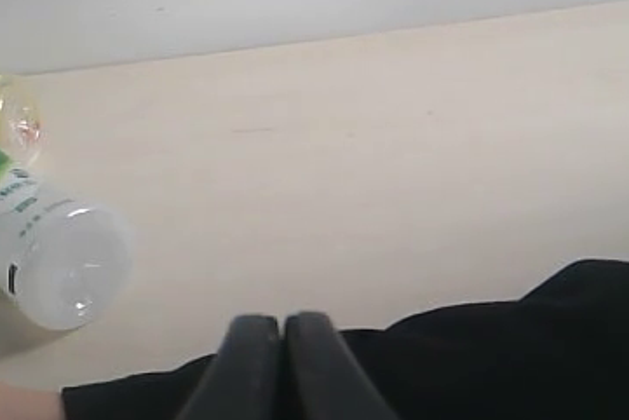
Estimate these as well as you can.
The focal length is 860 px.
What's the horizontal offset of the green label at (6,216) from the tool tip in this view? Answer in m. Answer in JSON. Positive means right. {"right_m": -0.121}
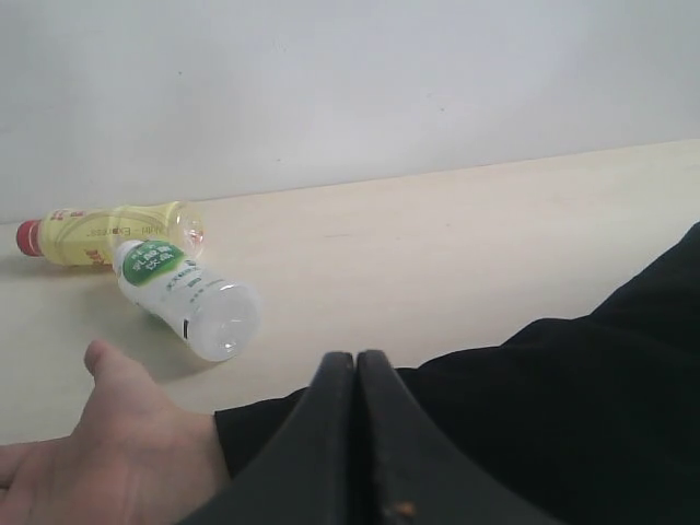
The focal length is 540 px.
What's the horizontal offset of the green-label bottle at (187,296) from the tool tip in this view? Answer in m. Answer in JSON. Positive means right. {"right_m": -0.115}
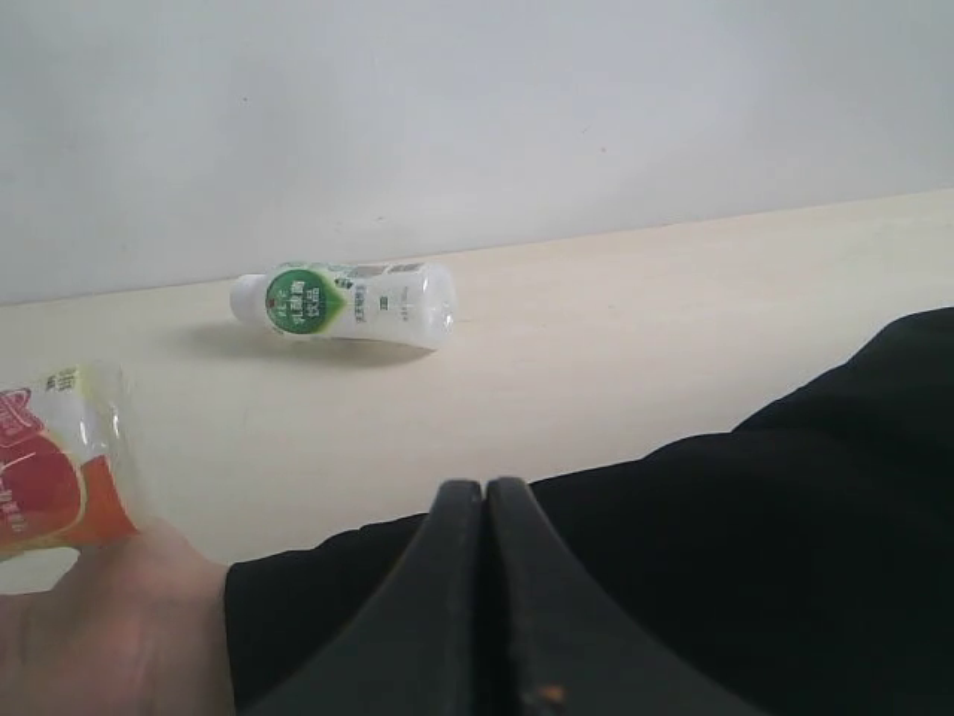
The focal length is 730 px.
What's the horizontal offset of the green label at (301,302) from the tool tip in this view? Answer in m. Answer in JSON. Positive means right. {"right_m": -0.119}
